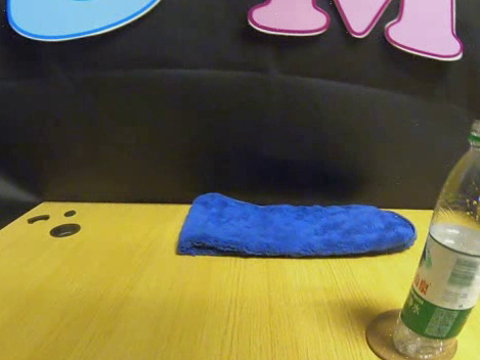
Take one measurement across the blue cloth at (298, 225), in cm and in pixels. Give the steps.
Physical size ≈ 34.6 cm
Edge pixels: (184, 223), (414, 229)
Size in pixels = sqrt((414 - 184)^2 + (229 - 223)^2) = 230 px
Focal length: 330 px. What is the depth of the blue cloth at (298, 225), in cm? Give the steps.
Depth = focal length * physical size / size in pixels = 330 * 34.6 / 230 = 49.6 cm
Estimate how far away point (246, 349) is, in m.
0.277
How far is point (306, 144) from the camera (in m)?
0.516
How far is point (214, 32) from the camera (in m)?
0.397
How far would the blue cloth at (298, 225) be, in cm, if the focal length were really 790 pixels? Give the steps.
Depth = focal length * physical size / size in pixels = 790 * 34.6 / 230 = 118.8 cm
